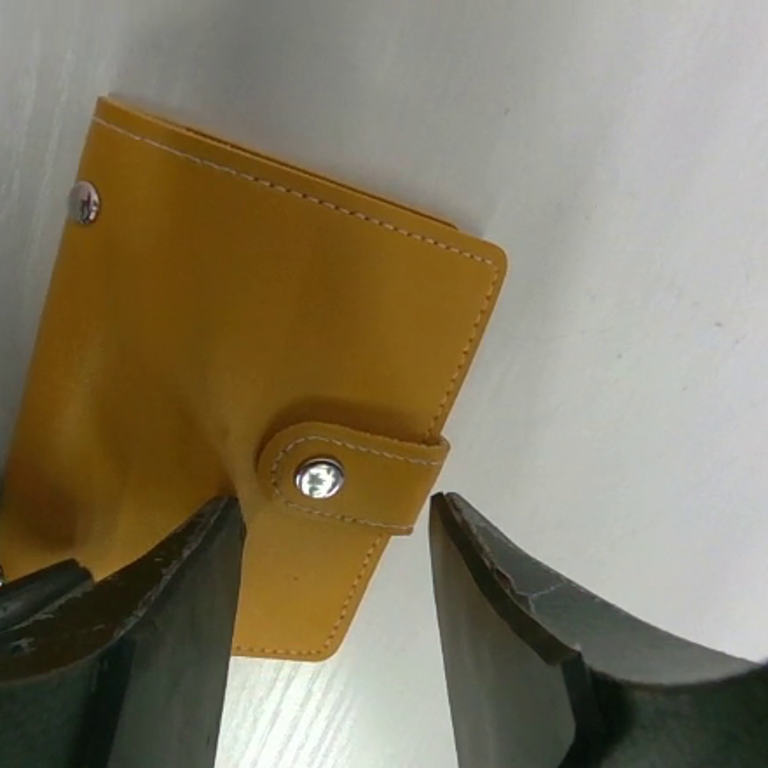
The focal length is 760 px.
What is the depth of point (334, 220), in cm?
13.1
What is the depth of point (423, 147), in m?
0.141
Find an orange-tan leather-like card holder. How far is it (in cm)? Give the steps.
Position in the image: (269, 304)
Endpoints: (39, 332), (440, 466)
Size in pixels = √((440 - 39)² + (466 - 332)²) = 423 px
Physical size ≈ 8.0 cm
Depth = focal length × physical size / size in pixels = 760 × 8.0 / 423 = 14.4 cm
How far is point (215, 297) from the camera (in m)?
0.132
